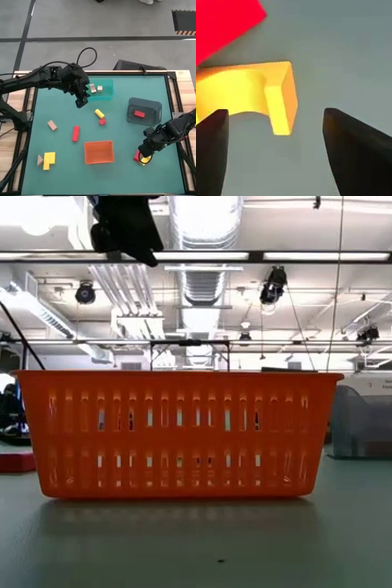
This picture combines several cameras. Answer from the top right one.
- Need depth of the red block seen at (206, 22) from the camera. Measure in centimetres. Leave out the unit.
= 14.3
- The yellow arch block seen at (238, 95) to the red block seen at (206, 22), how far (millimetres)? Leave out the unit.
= 43
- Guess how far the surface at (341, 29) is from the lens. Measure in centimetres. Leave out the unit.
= 14.7
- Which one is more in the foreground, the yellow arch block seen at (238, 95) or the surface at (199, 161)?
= surface at (199, 161)
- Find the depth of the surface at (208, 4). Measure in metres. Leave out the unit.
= 0.138
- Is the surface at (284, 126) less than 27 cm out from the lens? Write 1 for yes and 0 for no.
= 1
